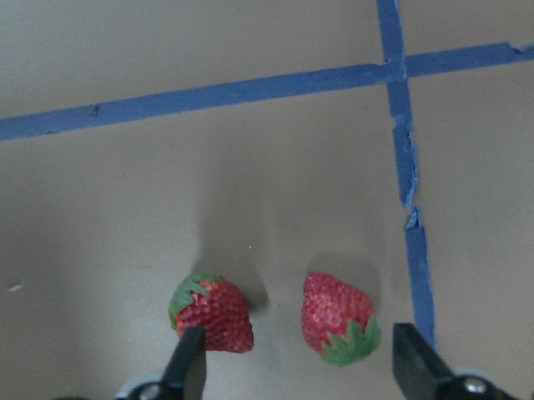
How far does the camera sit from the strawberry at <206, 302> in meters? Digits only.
0.155
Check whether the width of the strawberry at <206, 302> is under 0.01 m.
nope
